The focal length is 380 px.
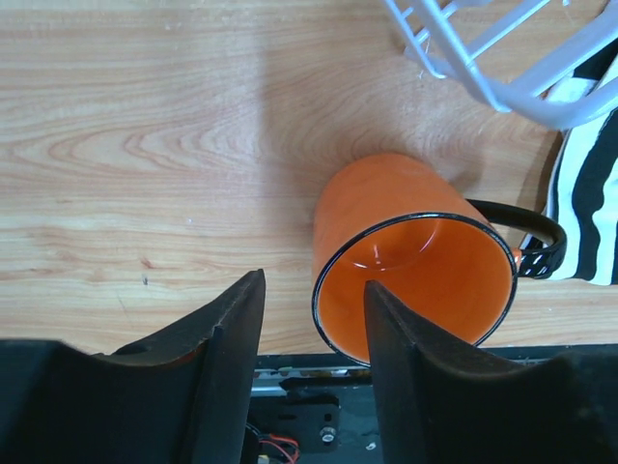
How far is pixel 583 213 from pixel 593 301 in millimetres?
95

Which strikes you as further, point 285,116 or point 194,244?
point 194,244

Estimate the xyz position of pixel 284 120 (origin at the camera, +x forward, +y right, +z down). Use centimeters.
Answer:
(20.8, -1.7, -6.3)

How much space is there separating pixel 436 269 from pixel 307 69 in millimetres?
135

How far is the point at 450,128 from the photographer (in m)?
0.213

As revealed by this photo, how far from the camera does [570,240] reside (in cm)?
22.3

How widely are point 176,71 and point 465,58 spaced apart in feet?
0.504

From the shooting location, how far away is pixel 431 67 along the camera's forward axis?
145mm

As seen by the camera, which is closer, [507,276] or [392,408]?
[392,408]

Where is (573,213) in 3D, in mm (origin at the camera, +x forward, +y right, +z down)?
(222, 153, -13)

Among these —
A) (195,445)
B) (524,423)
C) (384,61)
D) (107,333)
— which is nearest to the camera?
(524,423)

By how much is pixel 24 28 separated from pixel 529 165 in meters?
0.281

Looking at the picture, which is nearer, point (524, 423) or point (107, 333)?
point (524, 423)

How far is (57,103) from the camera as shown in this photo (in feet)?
0.653

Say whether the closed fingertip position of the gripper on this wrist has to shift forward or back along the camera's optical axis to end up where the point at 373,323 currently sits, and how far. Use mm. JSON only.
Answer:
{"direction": "back", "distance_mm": 30}

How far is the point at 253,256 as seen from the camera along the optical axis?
252 mm

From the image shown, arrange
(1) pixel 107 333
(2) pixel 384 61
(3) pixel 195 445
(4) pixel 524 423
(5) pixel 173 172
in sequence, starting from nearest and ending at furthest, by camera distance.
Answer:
(4) pixel 524 423 < (3) pixel 195 445 < (2) pixel 384 61 < (5) pixel 173 172 < (1) pixel 107 333

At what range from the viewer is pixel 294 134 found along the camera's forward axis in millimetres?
212

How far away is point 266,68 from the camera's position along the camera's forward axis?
194mm

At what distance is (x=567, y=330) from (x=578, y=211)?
12.1 centimetres

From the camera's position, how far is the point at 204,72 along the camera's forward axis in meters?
0.194

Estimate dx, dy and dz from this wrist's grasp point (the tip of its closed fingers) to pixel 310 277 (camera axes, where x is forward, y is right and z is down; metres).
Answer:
(0.113, -0.002, 0.011)

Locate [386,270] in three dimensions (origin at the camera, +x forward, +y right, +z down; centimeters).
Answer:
(25.1, 4.8, 2.3)

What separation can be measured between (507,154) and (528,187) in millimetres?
28

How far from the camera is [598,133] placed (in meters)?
0.206

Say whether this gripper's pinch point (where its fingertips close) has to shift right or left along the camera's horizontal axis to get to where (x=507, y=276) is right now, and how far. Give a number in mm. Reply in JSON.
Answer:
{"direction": "right", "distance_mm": 84}

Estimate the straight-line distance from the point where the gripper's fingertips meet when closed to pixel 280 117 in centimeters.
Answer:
10.3
